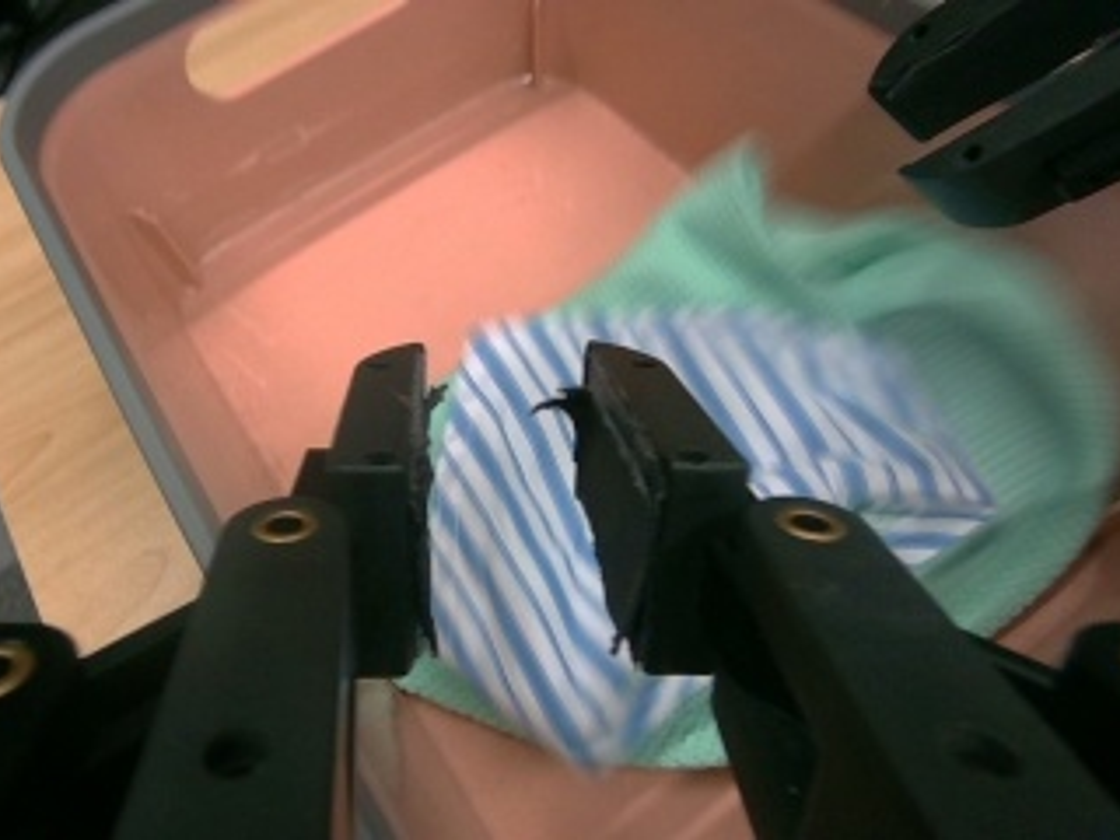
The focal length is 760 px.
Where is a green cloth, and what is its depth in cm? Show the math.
Location: (887, 274)
Endpoints: (687, 192), (1097, 521)
Size in pixels = sqrt((1097 - 687)^2 + (521 - 192)^2) = 526 px
Real size ≈ 13.5 cm
Depth = focal length * real size / size in pixels = 760 * 13.5 / 526 = 19.5 cm
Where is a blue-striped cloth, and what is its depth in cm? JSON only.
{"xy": [810, 393], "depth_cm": 19.7}
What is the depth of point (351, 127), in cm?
27.1
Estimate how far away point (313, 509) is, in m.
0.077
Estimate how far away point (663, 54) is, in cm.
24.3
